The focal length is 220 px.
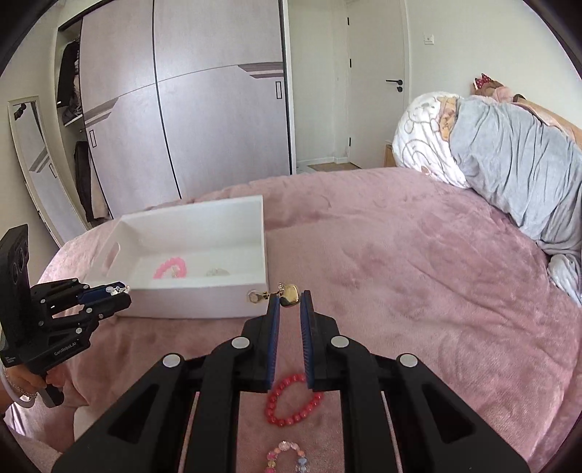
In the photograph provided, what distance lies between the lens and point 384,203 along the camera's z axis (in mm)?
562

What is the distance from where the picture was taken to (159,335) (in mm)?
278

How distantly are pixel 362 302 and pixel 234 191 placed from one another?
41.0cm

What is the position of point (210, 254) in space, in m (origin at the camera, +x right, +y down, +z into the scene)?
(-0.150, 0.022, 0.400)

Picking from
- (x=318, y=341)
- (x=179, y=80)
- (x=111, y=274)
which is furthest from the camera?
(x=179, y=80)

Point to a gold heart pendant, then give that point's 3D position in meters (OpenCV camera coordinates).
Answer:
[291,295], at (0.000, 0.031, 0.128)

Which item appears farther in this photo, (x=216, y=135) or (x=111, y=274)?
(x=216, y=135)

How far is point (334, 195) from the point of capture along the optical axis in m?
0.57

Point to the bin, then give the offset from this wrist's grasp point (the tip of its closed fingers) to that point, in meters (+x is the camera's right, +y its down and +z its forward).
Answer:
(204,300), offset (-0.113, 0.039, 0.140)

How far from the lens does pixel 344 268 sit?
39.4 cm

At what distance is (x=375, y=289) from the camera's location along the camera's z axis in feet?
1.18

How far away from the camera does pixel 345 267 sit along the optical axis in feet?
1.30

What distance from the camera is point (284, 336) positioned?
29.3cm

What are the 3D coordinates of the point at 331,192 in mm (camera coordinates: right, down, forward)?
(110, -135, 582)

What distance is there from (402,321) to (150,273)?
0.45 m

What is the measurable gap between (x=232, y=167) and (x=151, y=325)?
155.9 cm

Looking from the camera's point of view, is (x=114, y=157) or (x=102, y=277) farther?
(x=114, y=157)

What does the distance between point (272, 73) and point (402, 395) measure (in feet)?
5.93

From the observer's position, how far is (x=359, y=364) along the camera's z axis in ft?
0.20
